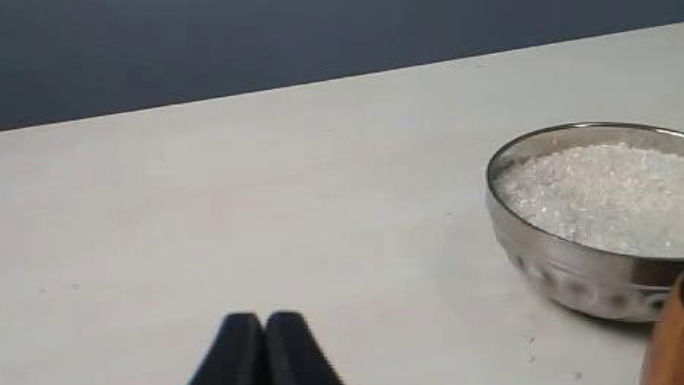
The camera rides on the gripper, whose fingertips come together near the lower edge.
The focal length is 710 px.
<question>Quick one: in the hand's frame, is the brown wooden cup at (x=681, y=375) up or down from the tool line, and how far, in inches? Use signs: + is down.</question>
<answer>3.7</answer>
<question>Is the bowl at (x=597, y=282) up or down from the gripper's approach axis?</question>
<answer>down</answer>
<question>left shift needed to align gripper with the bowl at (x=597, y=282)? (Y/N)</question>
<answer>N</answer>
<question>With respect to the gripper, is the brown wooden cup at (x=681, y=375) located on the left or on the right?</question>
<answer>right</answer>
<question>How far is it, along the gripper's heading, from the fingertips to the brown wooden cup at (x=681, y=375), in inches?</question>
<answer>5.0</answer>
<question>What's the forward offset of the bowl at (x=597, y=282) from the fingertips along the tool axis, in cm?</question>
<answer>19.8</answer>
